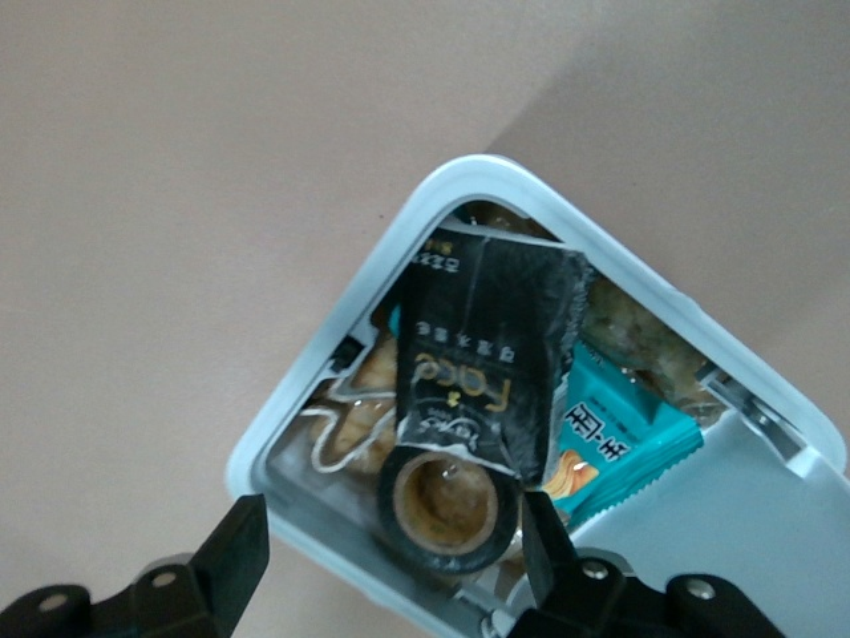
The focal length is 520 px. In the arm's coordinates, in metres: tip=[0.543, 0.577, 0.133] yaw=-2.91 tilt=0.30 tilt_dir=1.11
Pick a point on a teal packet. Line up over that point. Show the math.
Teal packet: at (624, 437)
Going straight down, the gripper lands at: (412, 458)
Error right in the image ≈ 0.072 m
Error up in the image ≈ 0.018 m
Image right, in the arm's axes = (cos(yaw), sin(yaw)) = (cos(-2.91), sin(-2.91)) = (-0.973, -0.230)
Image up, in the arm's axes = (-sin(yaw), cos(yaw)) = (0.230, -0.973)
Move = error right × image right + error up × image up = 0.072 × (-0.973, -0.230) + 0.018 × (0.230, -0.973) = (-0.066, -0.034) m
Goal = tip + move = (0.543, 0.577) + (-0.066, -0.034) = (0.477, 0.543) m
Distance to move = √((-0.066)² + (-0.034)²) = 0.074 m
Lined up to begin with (within 0.02 m)? 0.074 ≥ 0.02, so no
